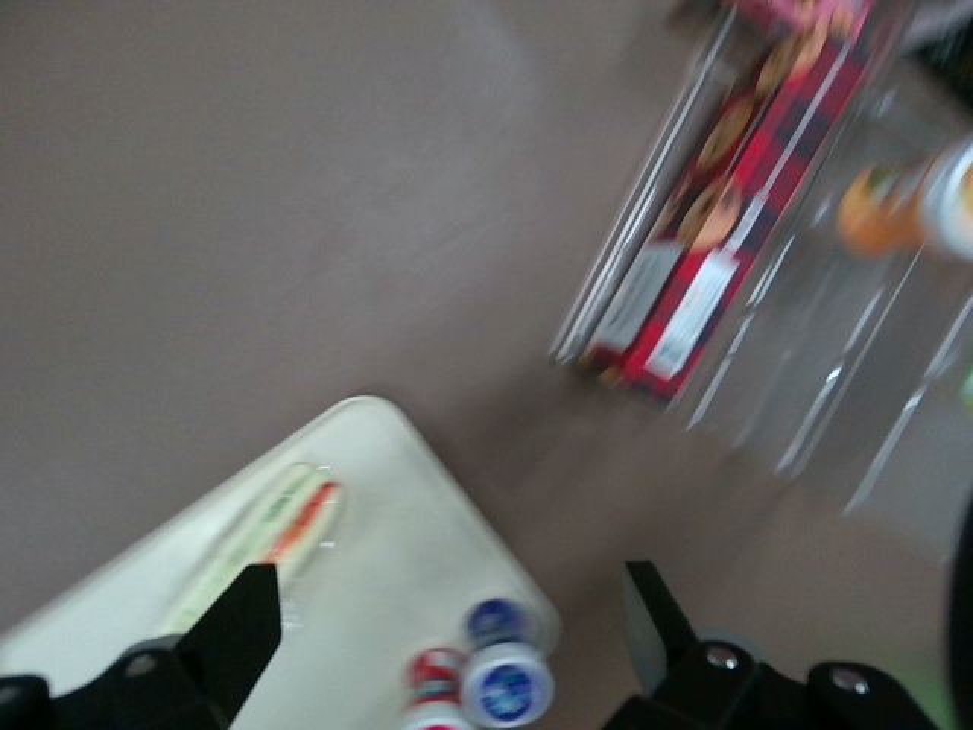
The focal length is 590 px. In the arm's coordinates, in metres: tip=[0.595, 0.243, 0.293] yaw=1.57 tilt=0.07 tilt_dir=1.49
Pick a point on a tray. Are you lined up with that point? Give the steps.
Tray: pixel (412, 516)
Spot straight below the gripper: (455, 384)
Gap right in the picture ≈ -0.037 m
Gap up in the picture ≈ -0.102 m
Picture right, in the arm's axes = (cos(yaw), sin(yaw)) = (cos(1.57), sin(1.57)) = (0.001, 1.000)
Picture up, in the arm's axes = (-sin(yaw), cos(yaw)) = (-1.000, 0.001)
Move = gap right × picture right + gap up × picture up = -0.037 × (0.001, 1.000) + (-0.102) × (-1.000, 0.001) = (0.102, -0.037) m
Goal = tip + move = (0.595, 0.243) + (0.102, -0.037) = (0.697, 0.206) m
Distance to move = √(0.102² + (-0.037)²) = 0.109 m
Lined up (within 0.02 m)? 0.109 ≥ 0.02, so no
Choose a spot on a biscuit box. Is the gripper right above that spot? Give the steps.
Biscuit box: pixel (709, 251)
Spot straight below the gripper: (455, 384)
Gap right in the picture ≈ 0.149 m
Gap up in the picture ≈ 0.090 m
Picture right, in the arm's axes = (cos(yaw), sin(yaw)) = (cos(1.57), sin(1.57)) = (0.001, 1.000)
Picture up, in the arm's axes = (-sin(yaw), cos(yaw)) = (-1.000, 0.001)
Move = gap right × picture right + gap up × picture up = 0.149 × (0.001, 1.000) + 0.090 × (-1.000, 0.001) = (-0.090, 0.149) m
Goal = tip + move = (0.595, 0.243) + (-0.090, 0.149) = (0.505, 0.392) m
Distance to move = √((-0.090)² + 0.149²) = 0.174 m
Lined up (within 0.02 m)? 0.174 ≥ 0.02, so no
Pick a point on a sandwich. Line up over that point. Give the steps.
Sandwich: pixel (266, 533)
Spot straight below the gripper: (455, 384)
Gap right in the picture ≈ -0.148 m
Gap up in the picture ≈ -0.109 m
Picture right, in the arm's axes = (cos(yaw), sin(yaw)) = (cos(1.57), sin(1.57)) = (0.001, 1.000)
Picture up, in the arm's axes = (-sin(yaw), cos(yaw)) = (-1.000, 0.001)
Move = gap right × picture right + gap up × picture up = -0.148 × (0.001, 1.000) + (-0.109) × (-1.000, 0.001) = (0.109, -0.148) m
Goal = tip + move = (0.595, 0.243) + (0.109, -0.148) = (0.704, 0.095) m
Distance to move = √(0.109² + (-0.148)²) = 0.184 m
Lined up to begin with (within 0.02 m)? 0.184 ≥ 0.02, so no
